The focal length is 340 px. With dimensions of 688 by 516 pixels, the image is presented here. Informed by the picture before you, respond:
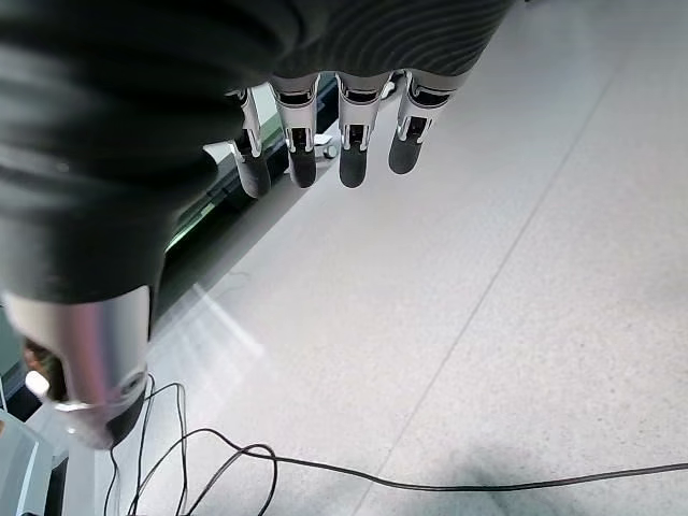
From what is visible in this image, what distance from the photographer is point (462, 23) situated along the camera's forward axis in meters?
0.072

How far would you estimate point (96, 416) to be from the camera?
0.208 feet

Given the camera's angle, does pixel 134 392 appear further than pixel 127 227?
Yes

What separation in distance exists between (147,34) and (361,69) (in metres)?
0.056

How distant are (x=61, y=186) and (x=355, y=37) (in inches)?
2.34

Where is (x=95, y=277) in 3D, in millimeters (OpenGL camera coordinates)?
(-31, -1, -45)

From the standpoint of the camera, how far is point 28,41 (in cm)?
3.3

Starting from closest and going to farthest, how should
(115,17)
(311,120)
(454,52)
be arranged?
(115,17), (454,52), (311,120)

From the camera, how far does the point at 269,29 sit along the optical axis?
50mm

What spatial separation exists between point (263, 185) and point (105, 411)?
131mm

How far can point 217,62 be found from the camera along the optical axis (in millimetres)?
47

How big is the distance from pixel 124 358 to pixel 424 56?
3.62 inches

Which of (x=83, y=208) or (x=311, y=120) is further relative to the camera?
(x=311, y=120)

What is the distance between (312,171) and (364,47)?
0.364 feet

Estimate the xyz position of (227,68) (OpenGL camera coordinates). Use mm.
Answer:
(-14, 30, -49)

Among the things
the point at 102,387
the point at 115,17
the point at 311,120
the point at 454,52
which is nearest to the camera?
the point at 115,17

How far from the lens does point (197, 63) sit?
44 mm

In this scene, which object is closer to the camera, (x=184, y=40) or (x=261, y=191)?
(x=184, y=40)

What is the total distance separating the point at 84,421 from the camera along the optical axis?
0.204 ft

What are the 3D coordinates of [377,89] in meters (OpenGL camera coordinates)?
(0.017, 0.064, -0.118)

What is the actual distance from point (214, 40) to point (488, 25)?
62 millimetres

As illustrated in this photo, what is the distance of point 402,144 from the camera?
16.1 cm

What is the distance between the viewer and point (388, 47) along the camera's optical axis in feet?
0.240
